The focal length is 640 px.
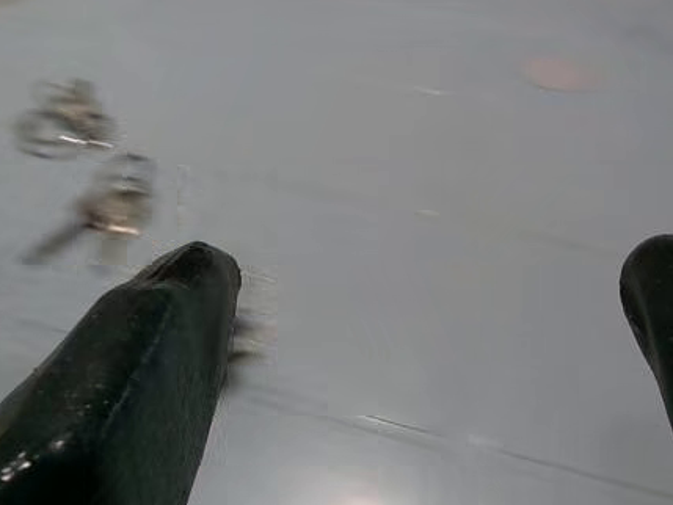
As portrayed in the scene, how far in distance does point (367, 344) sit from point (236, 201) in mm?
101

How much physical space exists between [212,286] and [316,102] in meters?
0.287

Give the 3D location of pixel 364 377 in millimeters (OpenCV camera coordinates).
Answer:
(10, 44, 226)

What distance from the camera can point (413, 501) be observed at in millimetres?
193

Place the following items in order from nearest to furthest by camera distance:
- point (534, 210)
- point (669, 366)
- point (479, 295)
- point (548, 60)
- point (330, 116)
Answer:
point (669, 366) < point (479, 295) < point (534, 210) < point (330, 116) < point (548, 60)

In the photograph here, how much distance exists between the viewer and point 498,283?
0.849ft

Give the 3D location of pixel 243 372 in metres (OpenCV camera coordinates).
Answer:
(-0.032, 0.042, 0.227)

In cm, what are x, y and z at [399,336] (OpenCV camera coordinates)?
(2.4, 3.1, 23.9)

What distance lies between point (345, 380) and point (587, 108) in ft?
0.779

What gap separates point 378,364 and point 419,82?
0.701 ft

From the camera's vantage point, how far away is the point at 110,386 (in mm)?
64

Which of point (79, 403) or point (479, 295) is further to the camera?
point (479, 295)

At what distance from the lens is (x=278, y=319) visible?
245 millimetres

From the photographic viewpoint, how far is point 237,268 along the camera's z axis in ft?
0.358

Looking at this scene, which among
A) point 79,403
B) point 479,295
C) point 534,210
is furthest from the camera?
point 534,210

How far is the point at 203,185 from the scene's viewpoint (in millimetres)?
305

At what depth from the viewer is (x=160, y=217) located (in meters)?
0.287

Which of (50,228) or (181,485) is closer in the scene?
(181,485)

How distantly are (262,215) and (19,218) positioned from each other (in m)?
0.105

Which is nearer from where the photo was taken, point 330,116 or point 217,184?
point 217,184

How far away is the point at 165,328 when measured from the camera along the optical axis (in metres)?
0.073

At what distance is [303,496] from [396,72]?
274 mm

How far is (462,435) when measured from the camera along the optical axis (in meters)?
0.209
